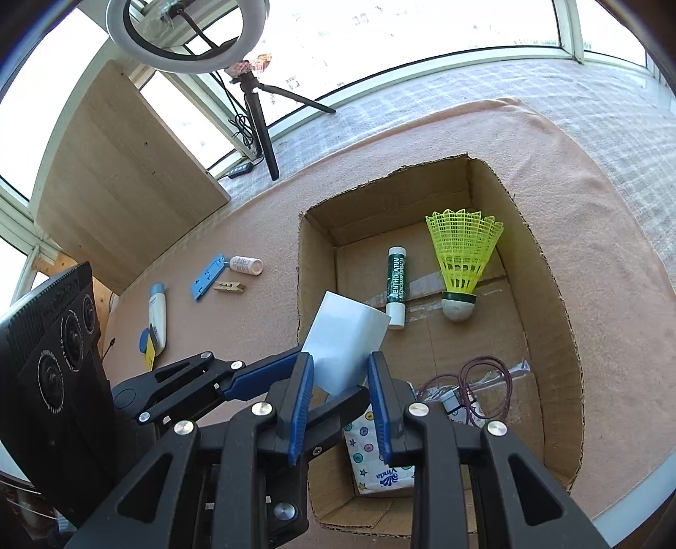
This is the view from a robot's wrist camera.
In terms of distance to the camera, which is greater: the tripod at (x=262, y=123) or the green lip-balm tube at (x=397, y=287)?
A) the tripod
B) the green lip-balm tube
A)
Less than 260 mm from the camera: is that where the white tube at (x=157, y=315) is?
A) No
B) Yes
A)
What's the distance from my viewpoint to the yellow shuttlecock at (x=463, y=254)?
A) 79 mm
B) 170 mm
B)
Can you measure the white tube at (x=157, y=315) to the tripod at (x=262, y=123)?
A) 374 mm
B) 1797 mm
C) 170 mm
D) 820 mm
A)
How far off is the box at (x=549, y=296) from whoever took this picture?
A) 270 mm
B) 56 mm
C) 123 mm
C)
What's the camera's distance to the surface at (x=298, y=97)?
A) 369 mm
B) 757 mm
A)
Find the distance between the green lip-balm tube at (x=397, y=287) and the surface at (x=298, y=97).
A) 402 mm
B) 722 mm
A)
